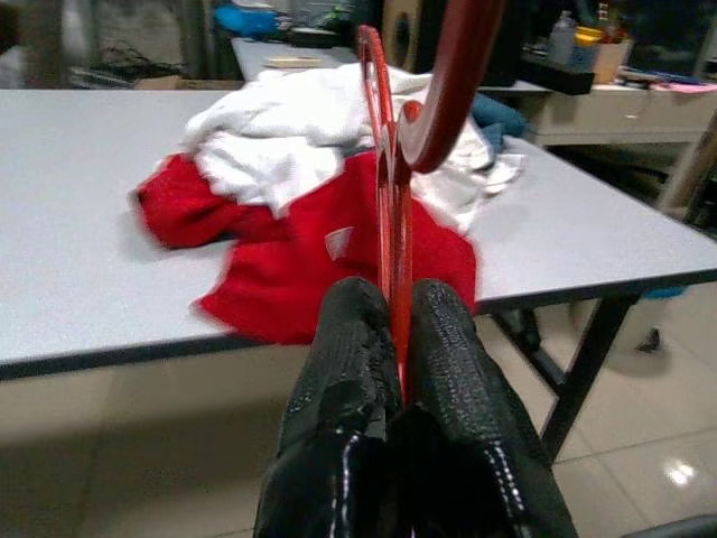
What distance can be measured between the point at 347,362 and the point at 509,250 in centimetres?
37.5

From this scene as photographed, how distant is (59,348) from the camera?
26.9cm

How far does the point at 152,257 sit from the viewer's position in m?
0.357

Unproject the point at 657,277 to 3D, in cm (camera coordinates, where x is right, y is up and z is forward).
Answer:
(26.0, -1.0, 39.2)

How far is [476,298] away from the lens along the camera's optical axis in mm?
319

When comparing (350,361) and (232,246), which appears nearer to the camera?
(350,361)

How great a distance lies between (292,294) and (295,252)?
3.1 cm

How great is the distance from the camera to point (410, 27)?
3.170ft

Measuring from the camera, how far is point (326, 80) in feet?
1.346

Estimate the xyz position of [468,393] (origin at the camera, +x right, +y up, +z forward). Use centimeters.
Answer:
(1.5, -1.7, 6.1)

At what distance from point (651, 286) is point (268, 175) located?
33.6 centimetres

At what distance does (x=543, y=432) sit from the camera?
62.2cm

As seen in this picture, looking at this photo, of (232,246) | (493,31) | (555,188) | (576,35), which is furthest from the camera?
(576,35)

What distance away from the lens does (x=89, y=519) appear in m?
0.863

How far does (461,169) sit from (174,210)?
248 millimetres

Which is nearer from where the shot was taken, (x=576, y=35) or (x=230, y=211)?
(x=230, y=211)

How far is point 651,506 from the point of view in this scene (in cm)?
96.8
